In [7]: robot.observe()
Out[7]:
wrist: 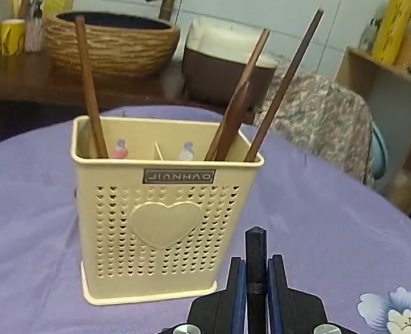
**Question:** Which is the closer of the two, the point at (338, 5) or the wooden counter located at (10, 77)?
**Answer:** The wooden counter located at (10, 77)

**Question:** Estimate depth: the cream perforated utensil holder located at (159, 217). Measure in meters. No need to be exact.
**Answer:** 0.26 metres

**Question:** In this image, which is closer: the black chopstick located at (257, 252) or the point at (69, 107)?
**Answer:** The black chopstick located at (257, 252)

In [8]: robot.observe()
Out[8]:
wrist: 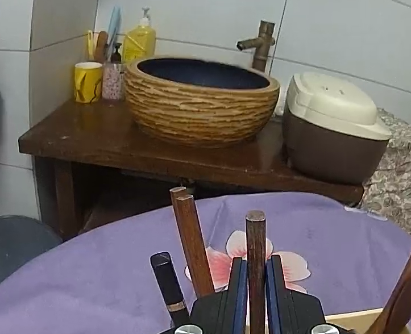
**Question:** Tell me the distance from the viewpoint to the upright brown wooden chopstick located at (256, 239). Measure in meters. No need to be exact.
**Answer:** 0.12 metres

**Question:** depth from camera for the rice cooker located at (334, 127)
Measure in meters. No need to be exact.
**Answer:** 0.64 metres

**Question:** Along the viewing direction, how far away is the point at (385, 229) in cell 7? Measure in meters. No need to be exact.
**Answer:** 0.49 metres

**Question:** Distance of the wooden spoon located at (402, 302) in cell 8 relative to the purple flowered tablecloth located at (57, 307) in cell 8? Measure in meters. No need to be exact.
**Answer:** 0.34 metres

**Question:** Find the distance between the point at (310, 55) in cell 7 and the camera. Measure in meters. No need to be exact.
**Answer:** 1.29 metres

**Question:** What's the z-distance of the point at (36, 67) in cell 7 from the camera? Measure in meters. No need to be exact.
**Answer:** 0.86 metres

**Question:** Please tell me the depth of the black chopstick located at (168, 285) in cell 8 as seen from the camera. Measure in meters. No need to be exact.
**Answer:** 0.12 metres

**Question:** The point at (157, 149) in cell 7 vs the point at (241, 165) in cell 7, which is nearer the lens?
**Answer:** The point at (241, 165) in cell 7

